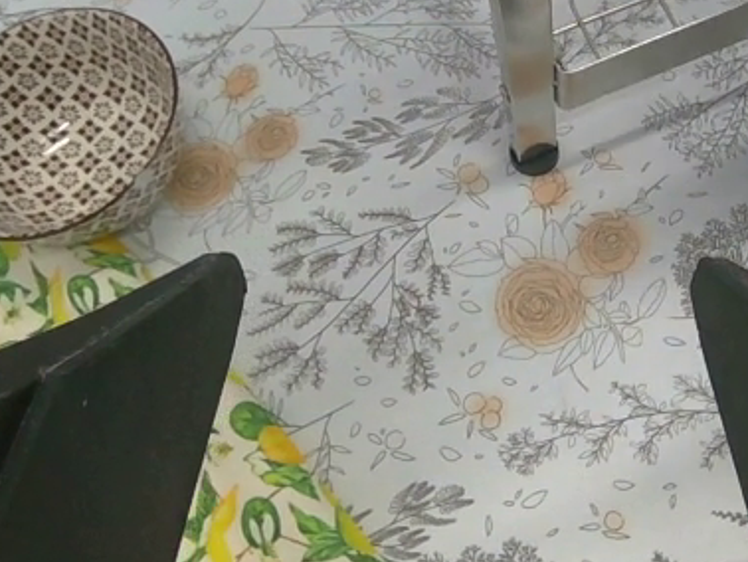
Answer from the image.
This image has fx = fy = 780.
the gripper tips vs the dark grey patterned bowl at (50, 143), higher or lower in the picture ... Lower
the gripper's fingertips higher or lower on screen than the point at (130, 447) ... Higher
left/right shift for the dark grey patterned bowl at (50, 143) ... Left by 21.3 cm
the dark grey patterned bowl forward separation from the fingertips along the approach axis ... 18.0 cm
